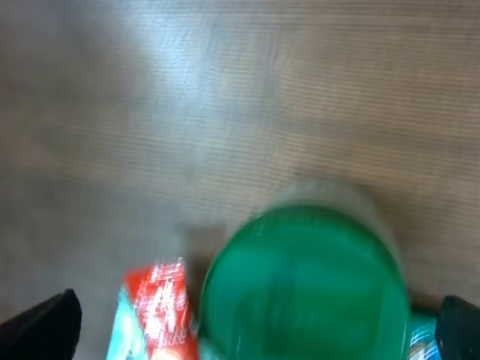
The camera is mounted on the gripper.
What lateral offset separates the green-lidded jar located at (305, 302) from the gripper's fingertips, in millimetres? 15 right
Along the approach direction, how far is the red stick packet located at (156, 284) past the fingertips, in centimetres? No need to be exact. 8
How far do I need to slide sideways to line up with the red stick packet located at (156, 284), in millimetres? 53 left
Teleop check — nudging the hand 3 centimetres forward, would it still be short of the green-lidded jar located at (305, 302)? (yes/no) no
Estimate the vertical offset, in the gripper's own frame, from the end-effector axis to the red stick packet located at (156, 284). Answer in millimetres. 59 down
